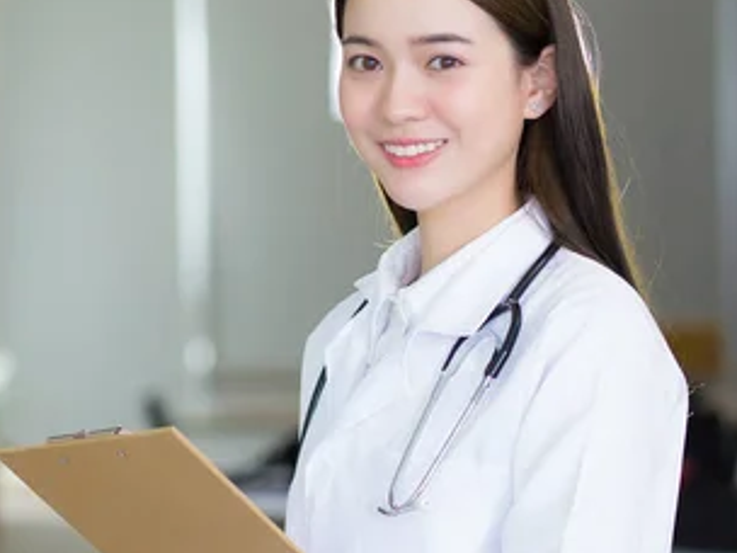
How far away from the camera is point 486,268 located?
172 centimetres

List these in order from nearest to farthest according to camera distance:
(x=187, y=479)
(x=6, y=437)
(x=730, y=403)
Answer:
(x=187, y=479) < (x=730, y=403) < (x=6, y=437)

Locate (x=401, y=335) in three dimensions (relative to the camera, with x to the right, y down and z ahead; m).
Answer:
(0.03, 0.05, 1.77)

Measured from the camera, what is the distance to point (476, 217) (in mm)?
1758

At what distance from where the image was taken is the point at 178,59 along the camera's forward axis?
1129 cm

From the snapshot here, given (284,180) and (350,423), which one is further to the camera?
(284,180)

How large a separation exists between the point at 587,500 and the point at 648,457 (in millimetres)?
76

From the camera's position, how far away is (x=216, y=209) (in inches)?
443

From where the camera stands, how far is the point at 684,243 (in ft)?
36.6

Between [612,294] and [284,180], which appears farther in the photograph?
[284,180]

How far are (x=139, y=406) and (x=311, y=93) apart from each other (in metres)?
1.89

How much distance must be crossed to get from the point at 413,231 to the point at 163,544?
364mm

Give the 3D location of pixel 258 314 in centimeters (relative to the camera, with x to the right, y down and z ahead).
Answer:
(-58, 20, 1118)

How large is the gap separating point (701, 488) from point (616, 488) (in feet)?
10.5

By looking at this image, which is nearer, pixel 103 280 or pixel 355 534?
pixel 355 534

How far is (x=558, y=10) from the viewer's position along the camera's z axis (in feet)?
5.58

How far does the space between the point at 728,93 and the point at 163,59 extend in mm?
2968

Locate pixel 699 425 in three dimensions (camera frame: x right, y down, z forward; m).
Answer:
(0.82, 0.37, 5.31)

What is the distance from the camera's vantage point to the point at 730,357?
11160mm

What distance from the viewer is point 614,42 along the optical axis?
36.7ft

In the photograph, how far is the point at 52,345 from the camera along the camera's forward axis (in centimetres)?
1132

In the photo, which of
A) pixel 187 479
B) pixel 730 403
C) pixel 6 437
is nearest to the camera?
pixel 187 479

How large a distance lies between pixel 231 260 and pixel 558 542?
9.73 m
